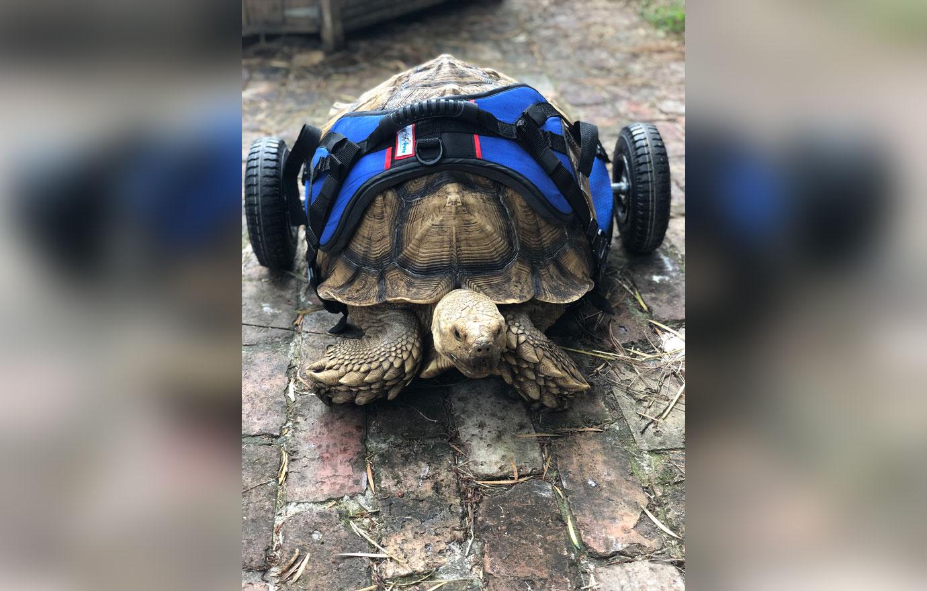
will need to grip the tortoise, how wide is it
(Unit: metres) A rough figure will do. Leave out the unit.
0.5

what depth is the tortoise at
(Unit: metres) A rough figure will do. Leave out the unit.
1.4

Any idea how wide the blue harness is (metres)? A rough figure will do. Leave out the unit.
0.5

